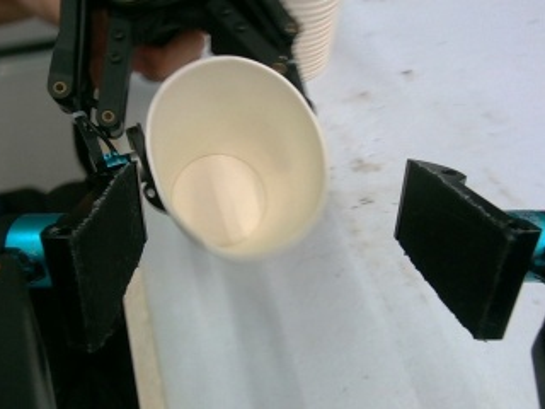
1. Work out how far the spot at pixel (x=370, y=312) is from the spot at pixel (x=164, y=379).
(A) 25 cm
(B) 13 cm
(B) 13 cm
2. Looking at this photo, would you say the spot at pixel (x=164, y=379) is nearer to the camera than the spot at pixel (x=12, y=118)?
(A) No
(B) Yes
(B) Yes
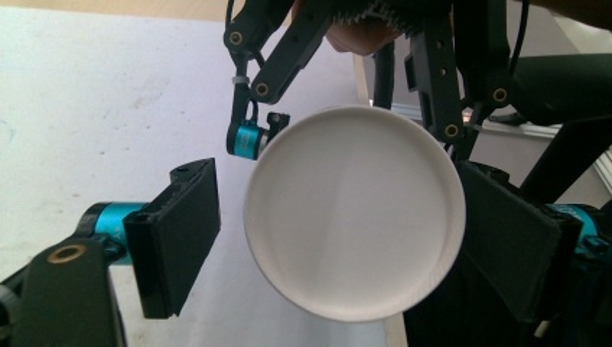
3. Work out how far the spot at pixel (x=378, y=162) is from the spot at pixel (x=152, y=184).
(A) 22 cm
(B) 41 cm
(A) 22 cm
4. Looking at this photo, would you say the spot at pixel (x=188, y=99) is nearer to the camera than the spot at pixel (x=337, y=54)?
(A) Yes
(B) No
(A) Yes
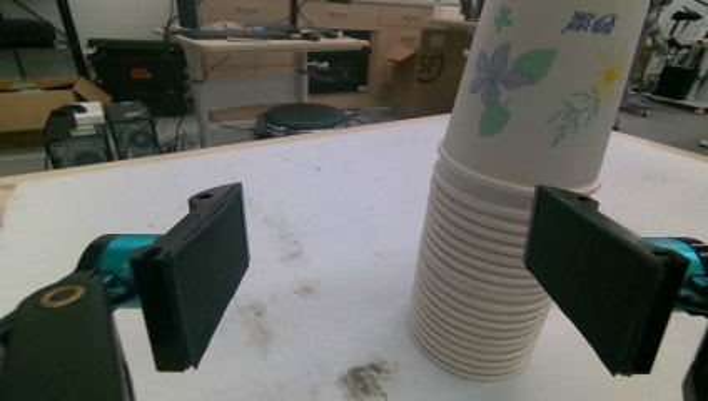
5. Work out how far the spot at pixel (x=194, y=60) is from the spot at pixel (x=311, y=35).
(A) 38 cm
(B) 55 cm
(B) 55 cm
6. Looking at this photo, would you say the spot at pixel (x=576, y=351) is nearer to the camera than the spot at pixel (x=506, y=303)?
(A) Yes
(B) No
(B) No
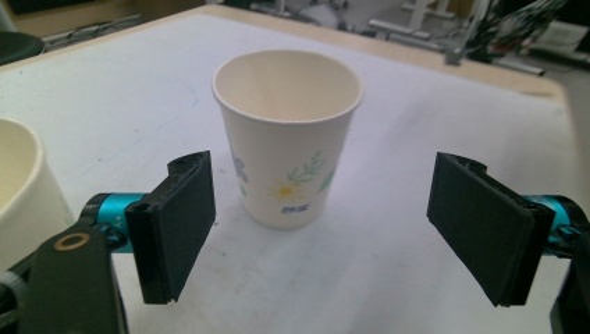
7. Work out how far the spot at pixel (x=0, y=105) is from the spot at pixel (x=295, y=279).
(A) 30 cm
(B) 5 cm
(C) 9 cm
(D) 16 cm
(A) 30 cm
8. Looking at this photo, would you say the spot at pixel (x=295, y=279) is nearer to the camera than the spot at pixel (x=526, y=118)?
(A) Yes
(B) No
(A) Yes
